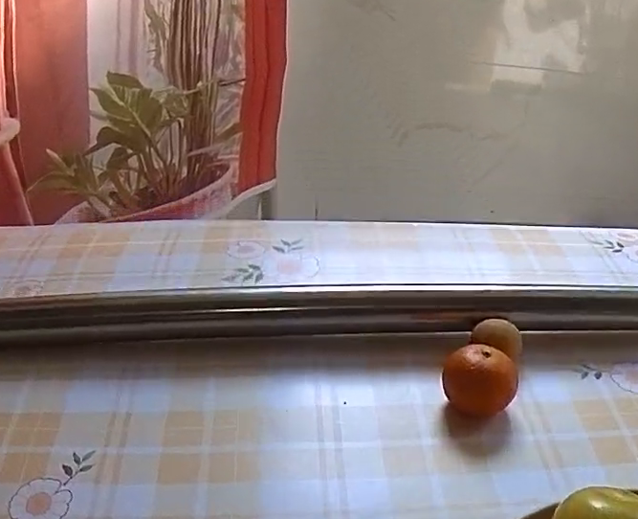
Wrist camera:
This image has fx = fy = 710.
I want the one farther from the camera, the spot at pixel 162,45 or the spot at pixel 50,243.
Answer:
the spot at pixel 162,45
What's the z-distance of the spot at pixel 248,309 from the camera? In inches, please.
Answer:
15.3 inches
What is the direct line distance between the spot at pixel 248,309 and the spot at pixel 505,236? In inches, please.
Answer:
8.9 inches
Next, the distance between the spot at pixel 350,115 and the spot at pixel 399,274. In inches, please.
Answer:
41.1 inches
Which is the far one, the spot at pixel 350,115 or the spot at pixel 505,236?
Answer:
the spot at pixel 350,115
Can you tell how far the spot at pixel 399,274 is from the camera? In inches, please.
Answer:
18.2 inches
